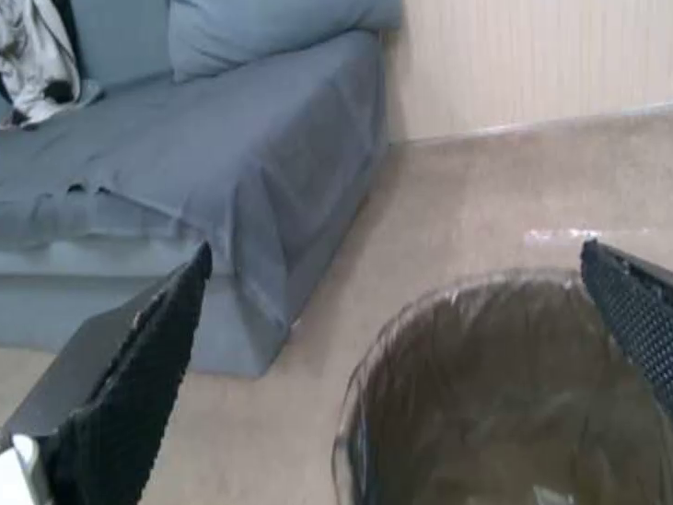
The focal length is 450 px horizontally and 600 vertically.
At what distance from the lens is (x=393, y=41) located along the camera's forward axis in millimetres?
1256

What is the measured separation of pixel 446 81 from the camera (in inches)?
49.47

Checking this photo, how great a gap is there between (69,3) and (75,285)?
0.902 metres

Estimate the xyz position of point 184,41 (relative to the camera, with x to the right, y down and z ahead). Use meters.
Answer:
(-0.413, -0.434, 1.250)

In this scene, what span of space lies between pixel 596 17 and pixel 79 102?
4.918ft

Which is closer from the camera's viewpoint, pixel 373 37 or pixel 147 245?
pixel 147 245

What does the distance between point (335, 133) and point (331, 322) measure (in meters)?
0.286

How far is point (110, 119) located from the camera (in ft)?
3.804

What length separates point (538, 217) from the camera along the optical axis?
91.0cm

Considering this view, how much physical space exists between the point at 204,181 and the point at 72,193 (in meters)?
0.274

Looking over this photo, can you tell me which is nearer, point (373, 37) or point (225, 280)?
point (225, 280)

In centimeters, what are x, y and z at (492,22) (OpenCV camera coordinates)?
(40.5, -44.7, 115.0)

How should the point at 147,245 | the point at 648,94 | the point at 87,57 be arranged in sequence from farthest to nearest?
1. the point at 87,57
2. the point at 648,94
3. the point at 147,245

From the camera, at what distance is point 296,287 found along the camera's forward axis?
84.0 centimetres

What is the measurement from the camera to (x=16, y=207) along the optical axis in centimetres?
80.9

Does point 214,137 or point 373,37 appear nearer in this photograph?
point 214,137

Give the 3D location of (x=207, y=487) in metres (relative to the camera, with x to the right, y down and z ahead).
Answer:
(-0.182, 0.252, 0.656)

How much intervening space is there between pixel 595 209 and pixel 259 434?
70.9 centimetres

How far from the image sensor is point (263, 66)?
3.678 ft

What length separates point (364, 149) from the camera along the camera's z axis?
40.54 inches

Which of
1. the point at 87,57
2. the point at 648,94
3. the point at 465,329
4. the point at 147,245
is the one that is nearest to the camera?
the point at 465,329

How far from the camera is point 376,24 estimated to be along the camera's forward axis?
1.154 meters

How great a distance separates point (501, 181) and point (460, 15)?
0.361 meters
